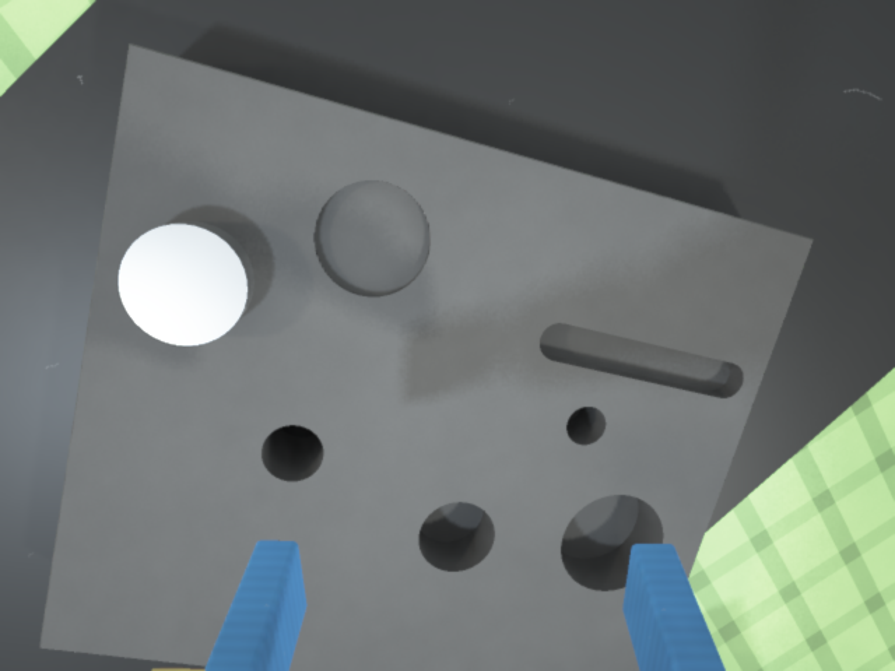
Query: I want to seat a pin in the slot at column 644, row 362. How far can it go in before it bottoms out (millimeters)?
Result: 9
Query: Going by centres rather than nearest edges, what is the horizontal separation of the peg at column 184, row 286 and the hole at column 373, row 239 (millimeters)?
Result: 54
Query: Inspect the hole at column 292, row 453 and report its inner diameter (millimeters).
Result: 20
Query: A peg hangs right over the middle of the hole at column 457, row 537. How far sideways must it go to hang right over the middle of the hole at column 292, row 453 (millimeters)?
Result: 64
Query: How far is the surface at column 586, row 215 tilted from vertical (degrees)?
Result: 90
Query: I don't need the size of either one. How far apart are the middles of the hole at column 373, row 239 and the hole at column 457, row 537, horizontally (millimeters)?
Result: 106
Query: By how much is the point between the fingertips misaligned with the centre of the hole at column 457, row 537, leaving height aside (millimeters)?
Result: 41
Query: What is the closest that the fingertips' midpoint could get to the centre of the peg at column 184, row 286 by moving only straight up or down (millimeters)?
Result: 86
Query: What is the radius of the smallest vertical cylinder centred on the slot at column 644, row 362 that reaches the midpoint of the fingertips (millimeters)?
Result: 79
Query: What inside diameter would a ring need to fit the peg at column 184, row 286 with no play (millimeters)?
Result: 34
